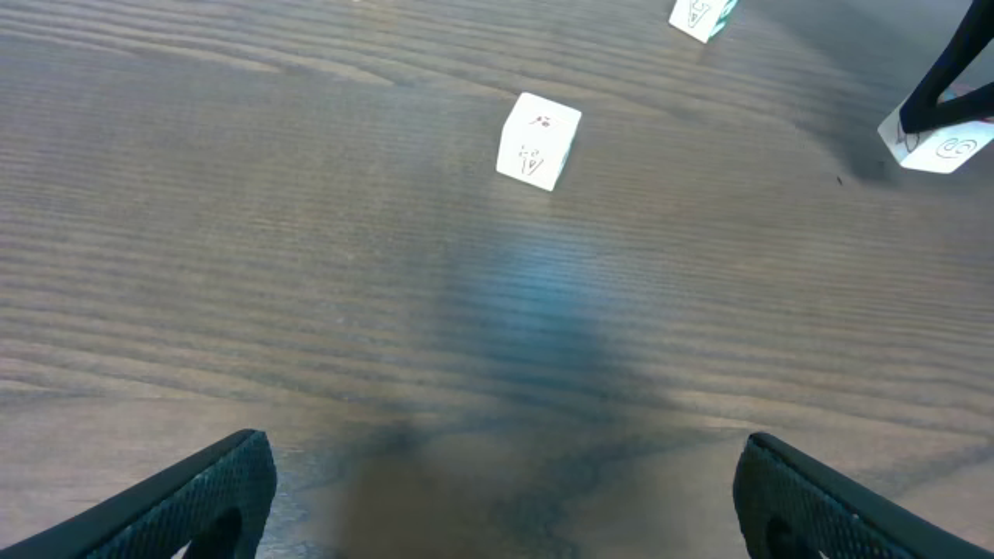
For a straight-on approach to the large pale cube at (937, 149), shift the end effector 8.2 inches right and 0.9 inches up.
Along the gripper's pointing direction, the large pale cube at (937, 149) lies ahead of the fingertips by 6.8 inches.
